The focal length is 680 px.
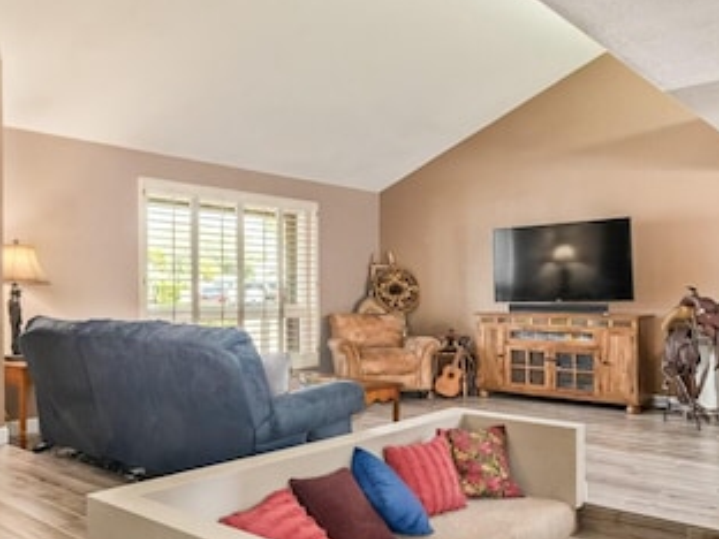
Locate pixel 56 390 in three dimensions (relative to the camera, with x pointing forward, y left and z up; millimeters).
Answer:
(3889, 1856, -743)

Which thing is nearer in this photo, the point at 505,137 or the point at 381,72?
the point at 381,72

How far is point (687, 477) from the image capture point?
4344 millimetres

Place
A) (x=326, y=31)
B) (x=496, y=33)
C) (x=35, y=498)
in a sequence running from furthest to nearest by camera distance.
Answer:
(x=496, y=33) > (x=326, y=31) > (x=35, y=498)

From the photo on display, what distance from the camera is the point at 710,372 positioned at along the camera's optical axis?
6.23 m

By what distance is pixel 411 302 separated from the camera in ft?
27.4

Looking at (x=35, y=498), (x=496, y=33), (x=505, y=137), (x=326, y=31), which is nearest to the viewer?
(x=35, y=498)

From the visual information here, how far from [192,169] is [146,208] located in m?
0.72

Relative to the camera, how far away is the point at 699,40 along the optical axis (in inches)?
123

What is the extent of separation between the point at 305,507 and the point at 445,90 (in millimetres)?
5219

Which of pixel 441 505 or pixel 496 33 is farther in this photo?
pixel 496 33

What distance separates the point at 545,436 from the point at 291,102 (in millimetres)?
3749

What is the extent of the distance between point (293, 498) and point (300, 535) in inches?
7.8

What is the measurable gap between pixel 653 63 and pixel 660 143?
3.91 metres

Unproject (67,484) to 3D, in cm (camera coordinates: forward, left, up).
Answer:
(334, 154, -114)

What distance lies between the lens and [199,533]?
196 centimetres

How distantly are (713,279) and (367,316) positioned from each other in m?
3.20

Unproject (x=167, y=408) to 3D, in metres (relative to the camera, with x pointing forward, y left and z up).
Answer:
(3.35, 0.99, -0.72)

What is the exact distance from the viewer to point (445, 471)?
345cm

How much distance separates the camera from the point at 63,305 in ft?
16.8

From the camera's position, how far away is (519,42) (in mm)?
6681

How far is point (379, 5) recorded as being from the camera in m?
5.37
